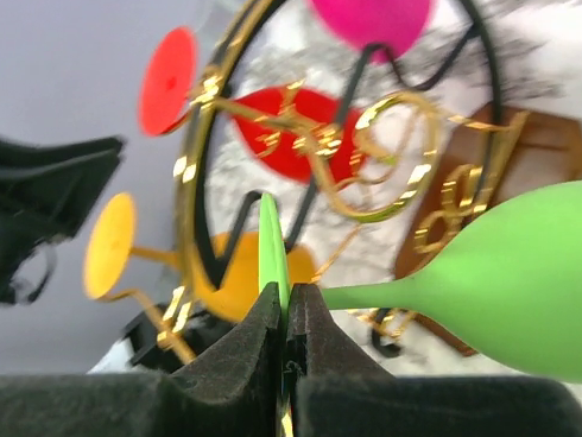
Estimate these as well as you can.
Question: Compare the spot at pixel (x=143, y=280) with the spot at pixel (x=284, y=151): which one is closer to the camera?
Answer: The spot at pixel (x=284, y=151).

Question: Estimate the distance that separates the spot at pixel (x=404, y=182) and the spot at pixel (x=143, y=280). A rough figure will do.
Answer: 58 cm.

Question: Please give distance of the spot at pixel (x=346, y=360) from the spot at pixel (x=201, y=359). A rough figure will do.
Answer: 3 cm.

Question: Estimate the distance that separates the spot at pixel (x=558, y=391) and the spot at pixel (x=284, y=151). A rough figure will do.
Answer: 34 cm.

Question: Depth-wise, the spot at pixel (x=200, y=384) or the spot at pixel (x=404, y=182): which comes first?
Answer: The spot at pixel (x=200, y=384).

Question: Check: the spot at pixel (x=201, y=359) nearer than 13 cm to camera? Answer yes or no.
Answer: Yes.

